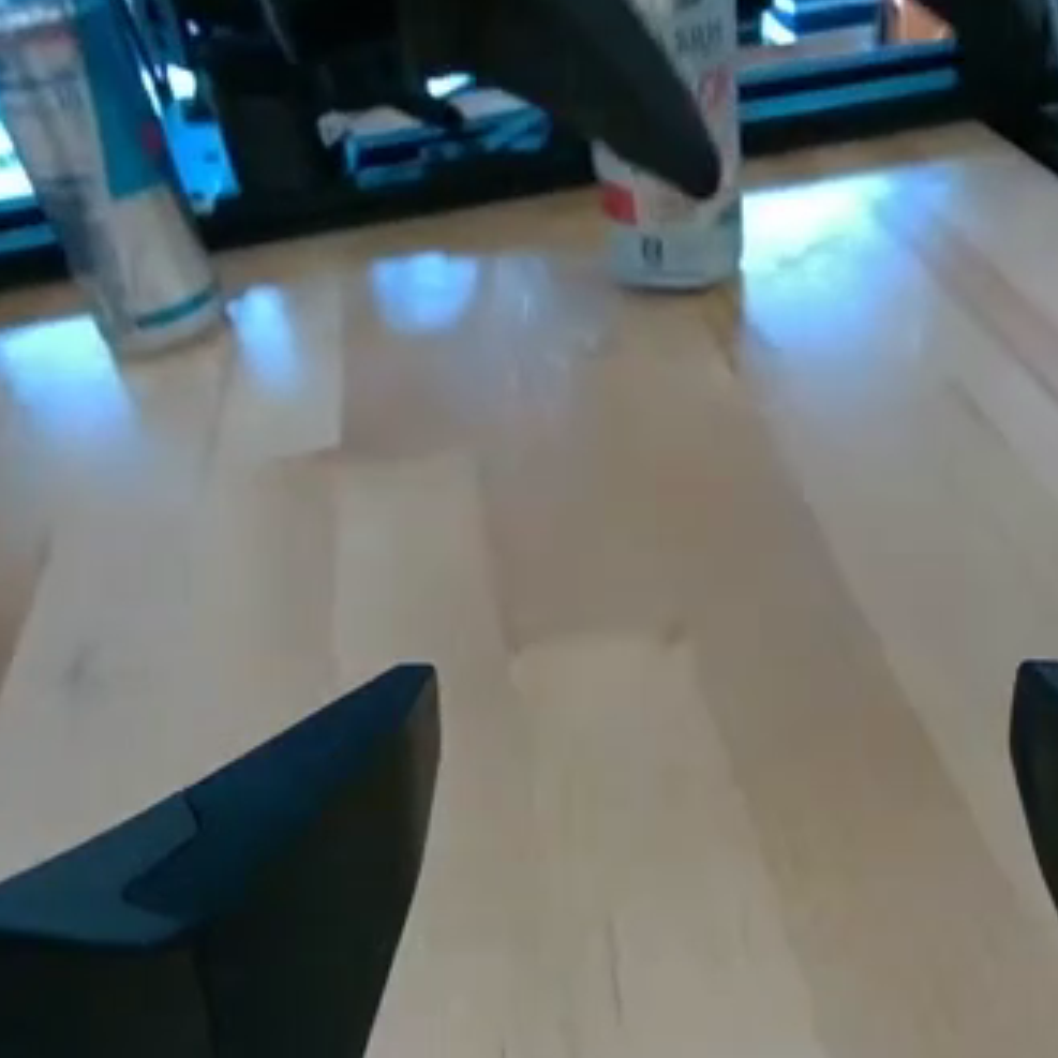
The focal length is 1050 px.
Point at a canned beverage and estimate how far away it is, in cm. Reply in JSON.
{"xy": [673, 229], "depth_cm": 39.9}
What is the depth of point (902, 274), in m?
0.416
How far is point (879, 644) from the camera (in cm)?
26.7
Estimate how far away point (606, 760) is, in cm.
24.7
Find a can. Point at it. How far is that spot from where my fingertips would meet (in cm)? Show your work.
Where the fingertips would meet: at (710, 707), depth ≈ 11.0 cm
Can: at (43, 27), depth ≈ 35.0 cm
Forward = object depth - fingertip depth = 35.0 - 11.0 = 24.0 cm
Right of the fingertips ≈ -20.4 cm
Down from the fingertips ≈ -18.8 cm
Straight-line distance = sqrt(forward^2 + right^2 + down^2) = sqrt(24.0^2 + (-20.4)^2 + (-18.8)^2) = 36.7 cm
